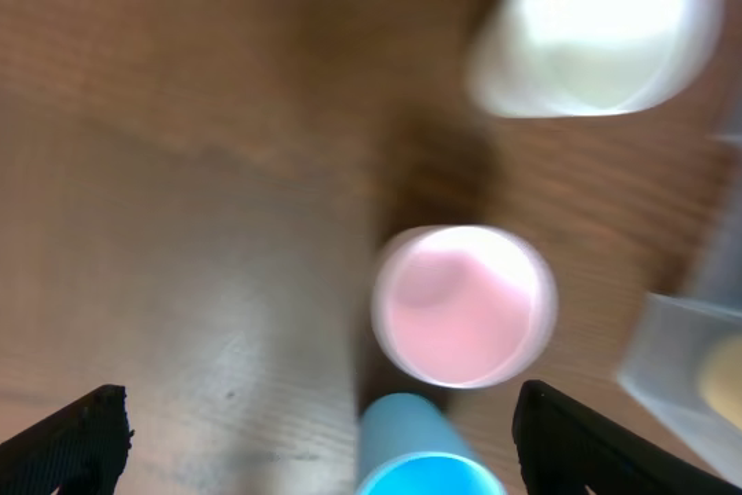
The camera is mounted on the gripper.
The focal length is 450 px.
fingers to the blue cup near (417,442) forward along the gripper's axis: 3.6 inches
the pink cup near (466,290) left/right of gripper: right
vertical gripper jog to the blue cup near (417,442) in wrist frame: 4.6 inches down
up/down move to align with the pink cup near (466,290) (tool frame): 2.7 inches down
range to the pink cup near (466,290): 10.5 inches
